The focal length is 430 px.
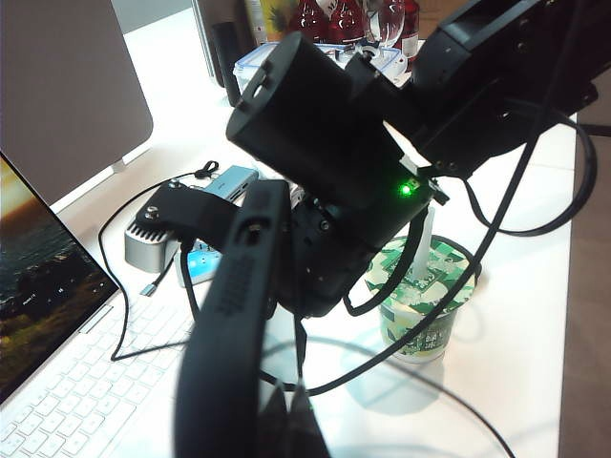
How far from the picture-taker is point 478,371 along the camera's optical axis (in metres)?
0.400

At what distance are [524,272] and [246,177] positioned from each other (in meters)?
0.410

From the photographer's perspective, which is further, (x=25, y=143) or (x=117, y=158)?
(x=117, y=158)

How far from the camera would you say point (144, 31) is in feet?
5.068

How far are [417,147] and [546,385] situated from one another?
291 mm

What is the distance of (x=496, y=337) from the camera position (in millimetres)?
427

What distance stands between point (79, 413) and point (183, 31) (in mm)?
1404

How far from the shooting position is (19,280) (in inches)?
17.23

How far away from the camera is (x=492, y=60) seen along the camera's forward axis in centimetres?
18.9

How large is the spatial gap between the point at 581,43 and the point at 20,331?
508mm

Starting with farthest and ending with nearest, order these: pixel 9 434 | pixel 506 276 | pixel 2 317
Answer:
pixel 506 276 > pixel 2 317 > pixel 9 434

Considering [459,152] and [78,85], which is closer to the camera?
[459,152]

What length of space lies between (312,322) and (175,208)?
25.4 centimetres

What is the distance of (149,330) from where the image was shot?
0.466 meters

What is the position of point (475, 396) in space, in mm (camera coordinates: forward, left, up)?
(382, -142, -146)

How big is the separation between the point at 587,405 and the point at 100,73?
4.342 ft

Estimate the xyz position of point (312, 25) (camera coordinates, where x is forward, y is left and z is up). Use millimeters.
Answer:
(915, 2, 431)

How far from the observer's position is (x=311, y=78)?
0.185m

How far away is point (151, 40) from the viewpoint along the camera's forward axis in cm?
143.9

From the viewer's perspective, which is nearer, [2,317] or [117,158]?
[2,317]

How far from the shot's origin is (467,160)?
0.683ft

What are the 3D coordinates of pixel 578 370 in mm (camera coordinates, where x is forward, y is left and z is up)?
(1192, -724, -386)

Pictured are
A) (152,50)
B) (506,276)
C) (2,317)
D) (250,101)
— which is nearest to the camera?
(250,101)
